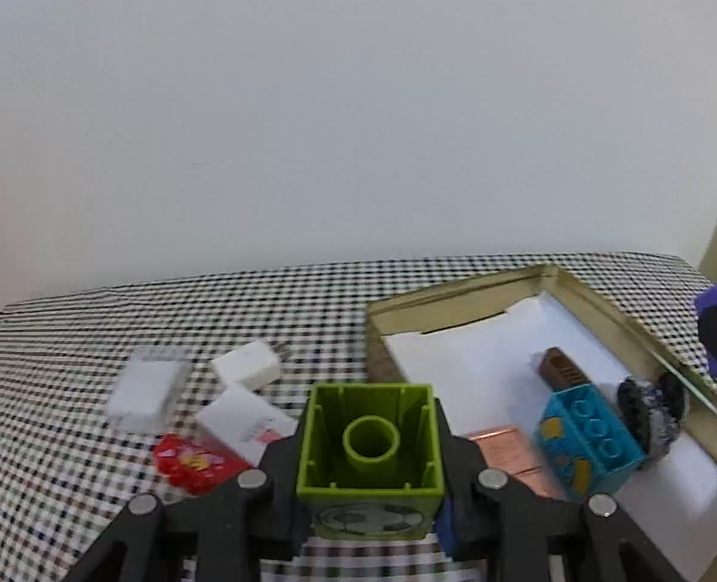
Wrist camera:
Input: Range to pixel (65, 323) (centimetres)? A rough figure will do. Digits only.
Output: 39
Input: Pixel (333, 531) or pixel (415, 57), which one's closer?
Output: pixel (333, 531)
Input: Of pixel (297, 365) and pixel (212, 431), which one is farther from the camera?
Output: pixel (297, 365)
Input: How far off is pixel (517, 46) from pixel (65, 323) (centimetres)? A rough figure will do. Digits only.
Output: 66
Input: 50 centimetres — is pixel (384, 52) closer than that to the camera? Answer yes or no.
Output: yes
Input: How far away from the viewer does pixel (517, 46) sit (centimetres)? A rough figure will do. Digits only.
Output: 32
